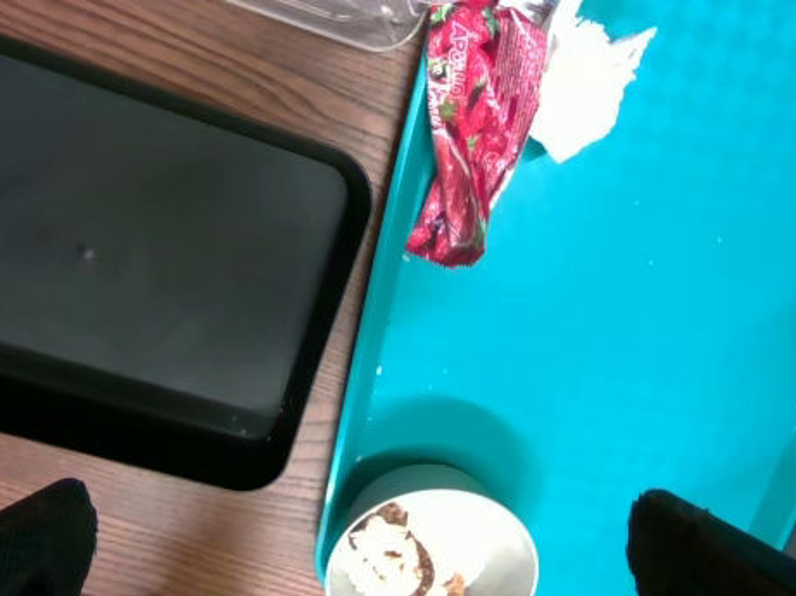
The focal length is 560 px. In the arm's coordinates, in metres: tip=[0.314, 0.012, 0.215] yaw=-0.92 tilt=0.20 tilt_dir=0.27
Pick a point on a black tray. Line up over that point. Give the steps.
Black tray: at (71, 259)
Where the gripper would land: (332, 268)
Gap right in the image ≈ -0.138 m
Gap up in the image ≈ 0.005 m
Image right, in the arm's axes = (cos(yaw), sin(yaw)) = (cos(-0.92), sin(-0.92)) = (0.606, -0.796)
Image up, in the arm's axes = (-sin(yaw), cos(yaw)) = (0.796, 0.606)
Move = gap right × image right + gap up × image up = -0.138 × (0.606, -0.796) + 0.005 × (0.796, 0.606) = (-0.080, 0.113) m
New position = tip + move = (0.314, 0.012) + (-0.080, 0.113) = (0.234, 0.125) m
Length of the move = √((-0.080)² + 0.113²) = 0.138 m
Lined up to begin with (within 0.02 m)? 0.138 ≥ 0.02, so no
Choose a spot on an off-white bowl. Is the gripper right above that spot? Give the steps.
Off-white bowl: at (432, 557)
Where the gripper would land: (332, 268)
Gap right in the image ≈ 0.061 m
Gap up in the image ≈ -0.179 m
Image right, in the arm's axes = (cos(yaw), sin(yaw)) = (cos(-0.92), sin(-0.92)) = (0.606, -0.796)
Image up, in the arm's axes = (-sin(yaw), cos(yaw)) = (0.796, 0.606)
Move = gap right × image right + gap up × image up = 0.061 × (0.606, -0.796) + (-0.179) × (0.796, 0.606) = (-0.106, -0.157) m
New position = tip + move = (0.314, 0.012) + (-0.106, -0.157) = (0.208, -0.145) m
Length of the move = √((-0.106)² + (-0.157)²) = 0.189 m
Lined up (within 0.02 m)? 0.189 ≥ 0.02, so no
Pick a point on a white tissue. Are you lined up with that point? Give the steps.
White tissue: at (579, 87)
Where the gripper would land: (332, 268)
Gap right in the image ≈ 0.114 m
Gap up in the image ≈ 0.092 m
Image right, in the arm's axes = (cos(yaw), sin(yaw)) = (cos(-0.92), sin(-0.92)) = (0.606, -0.796)
Image up, in the arm's axes = (-sin(yaw), cos(yaw)) = (0.796, 0.606)
Move = gap right × image right + gap up × image up = 0.114 × (0.606, -0.796) + 0.092 × (0.796, 0.606) = (0.142, -0.035) m
New position = tip + move = (0.314, 0.012) + (0.142, -0.035) = (0.456, -0.023) m
Length of the move = √(0.142² + (-0.035)²) = 0.146 m
Lined up (within 0.02 m)? 0.146 ≥ 0.02, so no
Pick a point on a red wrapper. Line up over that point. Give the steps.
Red wrapper: at (467, 158)
Where the gripper would land: (332, 268)
Gap right in the image ≈ 0.065 m
Gap up in the image ≈ 0.059 m
Image right, in the arm's axes = (cos(yaw), sin(yaw)) = (cos(-0.92), sin(-0.92)) = (0.606, -0.796)
Image up, in the arm's axes = (-sin(yaw), cos(yaw)) = (0.796, 0.606)
Move = gap right × image right + gap up × image up = 0.065 × (0.606, -0.796) + 0.059 × (0.796, 0.606) = (0.086, -0.016) m
New position = tip + move = (0.314, 0.012) + (0.086, -0.016) = (0.400, -0.004) m
Length of the move = √(0.086² + (-0.016)²) = 0.087 m
Lined up to begin with (within 0.02 m)? 0.087 ≥ 0.02, so no
